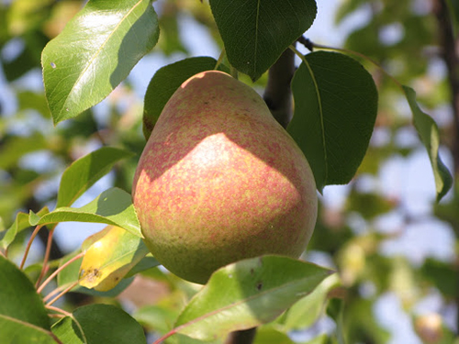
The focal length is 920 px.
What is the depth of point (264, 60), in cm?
38.7
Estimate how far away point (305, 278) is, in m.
0.341
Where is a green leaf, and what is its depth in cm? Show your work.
Position in the image: (333, 116)
Endpoints: (331, 53), (335, 183)
Size in the image = √((335 - 331)² + (183 - 53)²) = 130 px
Real size ≈ 6.3 cm
Distance from the camera = focal length · real size / size in the image = 920 · 6.3 / 130 = 44.6 cm
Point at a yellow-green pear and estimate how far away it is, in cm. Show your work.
Position in the image: (222, 181)
Endpoints: (207, 72), (231, 261)
Size in the image = √((231 - 207)² + (261 - 72)²) = 191 px
Real size ≈ 7.6 cm
Distance from the camera = focal length · real size / size in the image = 920 · 7.6 / 191 = 36.6 cm
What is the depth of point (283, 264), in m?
0.342
